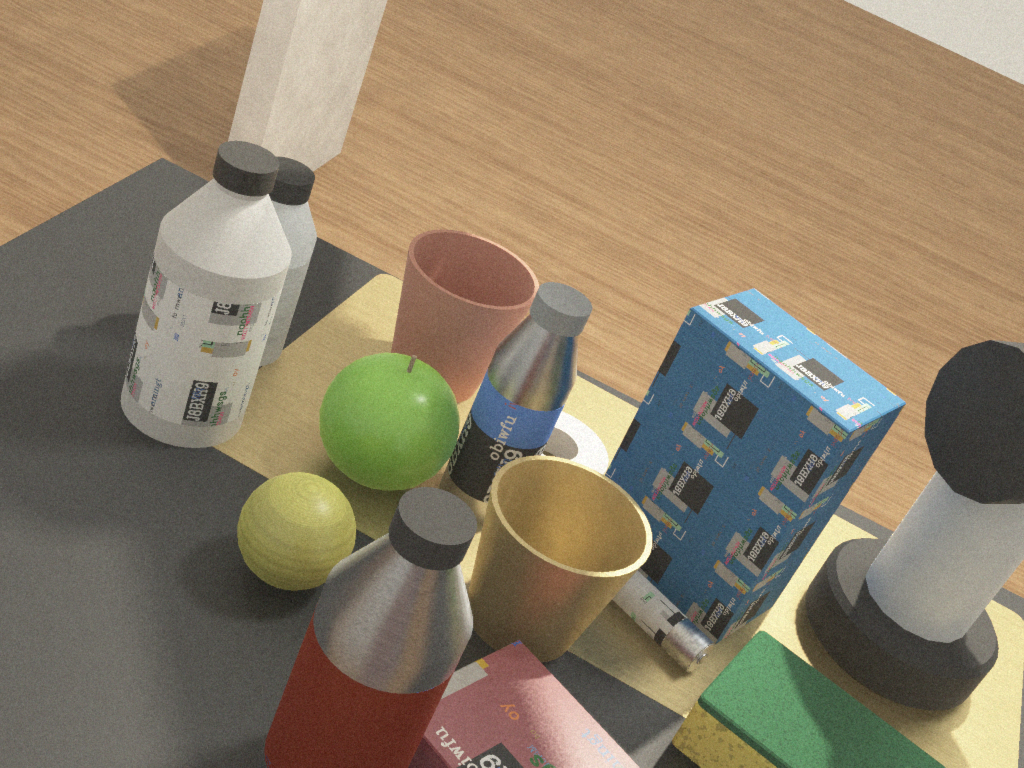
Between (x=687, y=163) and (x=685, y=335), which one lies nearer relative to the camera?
(x=685, y=335)

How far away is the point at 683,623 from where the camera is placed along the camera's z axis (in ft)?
2.261

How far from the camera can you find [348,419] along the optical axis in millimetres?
682

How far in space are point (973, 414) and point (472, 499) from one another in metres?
0.268

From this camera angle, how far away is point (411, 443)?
2.235 feet

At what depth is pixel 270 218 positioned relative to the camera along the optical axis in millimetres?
646

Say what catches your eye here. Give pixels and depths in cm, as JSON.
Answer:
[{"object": "bottle", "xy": [208, 304], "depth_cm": 64.3}]

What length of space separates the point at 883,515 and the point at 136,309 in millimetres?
1582

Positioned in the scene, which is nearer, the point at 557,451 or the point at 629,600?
the point at 629,600

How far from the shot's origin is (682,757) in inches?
25.28

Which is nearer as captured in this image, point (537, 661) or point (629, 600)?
point (537, 661)

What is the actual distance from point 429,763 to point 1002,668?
405mm

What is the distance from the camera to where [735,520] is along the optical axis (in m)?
0.688

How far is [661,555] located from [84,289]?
372 millimetres

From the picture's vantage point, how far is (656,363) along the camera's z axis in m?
2.238

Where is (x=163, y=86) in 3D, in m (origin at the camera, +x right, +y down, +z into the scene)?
(-0.645, -0.550, 2.416)

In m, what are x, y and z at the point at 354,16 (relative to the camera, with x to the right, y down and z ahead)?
(-0.261, -0.609, 2.164)

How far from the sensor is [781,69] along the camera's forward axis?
12.680 feet
